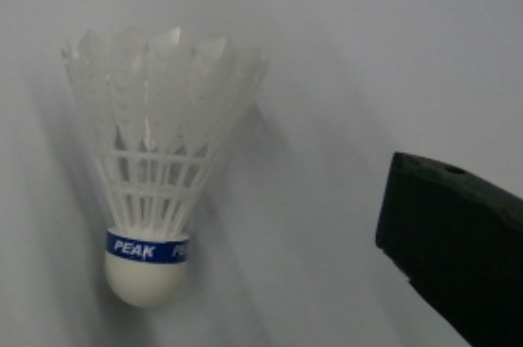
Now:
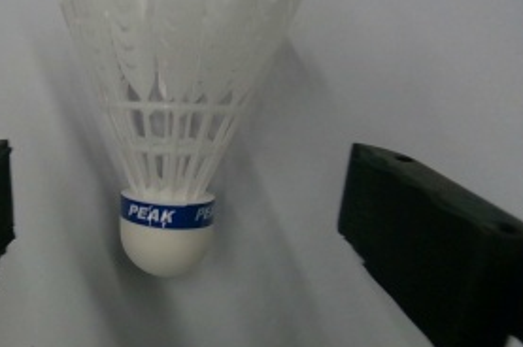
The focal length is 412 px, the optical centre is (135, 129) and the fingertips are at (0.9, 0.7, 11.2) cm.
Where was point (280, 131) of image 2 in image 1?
[245, 181]
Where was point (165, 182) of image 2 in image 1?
[147, 221]
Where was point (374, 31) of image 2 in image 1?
[328, 100]
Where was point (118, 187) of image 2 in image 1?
[103, 226]
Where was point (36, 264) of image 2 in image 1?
[21, 294]
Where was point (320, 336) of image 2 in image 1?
out of view
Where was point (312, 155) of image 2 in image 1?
[273, 204]
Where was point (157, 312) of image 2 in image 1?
[137, 341]
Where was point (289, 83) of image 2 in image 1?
[255, 141]
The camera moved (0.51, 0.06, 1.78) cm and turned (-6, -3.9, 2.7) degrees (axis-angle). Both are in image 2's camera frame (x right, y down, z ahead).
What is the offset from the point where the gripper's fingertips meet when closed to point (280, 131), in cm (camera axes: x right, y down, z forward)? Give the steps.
Same point in image 1: (245, 181)
Lens distortion: small
Without the rotation = (245, 181) rotated by (6, 3.9, -2.7) degrees = (276, 132)
Shift in x = 276 − 280 = -4 px, too small to triangulate
Depth by eye ≈ 13.0 cm
Right of the camera = (x − centre x) × depth / focal length = (280 − 135) × 13.0 / 412 = 4.6 cm
Down from the camera = (y − centre y) × depth / focal length = (131 − 129) × 13.0 / 412 = 0.1 cm
Offset = (right, down, depth) − fingertips = (4.6, 0.1, 13.0) − (0.9, 0.7, 11.2) = (3.7, -0.6, 1.8) cm
Between the fingers? no
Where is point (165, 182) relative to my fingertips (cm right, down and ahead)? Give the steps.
Same point in image 1: (147, 221)
Lens distortion: small
Without the rotation = (147, 221) rotated by (6, 3.9, -2.7) degrees = (178, 176)
Shift in x = 178 − 165 = 13 px
Pixels from centre = 178 − 135 = 43 px
Depth = (focal length × move right − pixels from centre × move ahead) / shift = (412 × 0.51 − 43 × 1.78) / 13 = (210.12 − 76.54) / 13 = 133.58 / 13 = 10.3 cm
Right of the camera = (x − centre x) × depth / focal length = (165 − 135) × 10.3 / 412 = 0.8 cm
Down from the camera = (y − centre y) × depth / focal length = (182 − 129) × 10.3 / 412 = 1.3 cm
Offset = (right, down, depth) − fingertips = (0.8, 1.3, 10.3) − (0.9, 0.7, 11.2) = (-0.1, 0.6, -0.9) cm
Between the fingers? yes
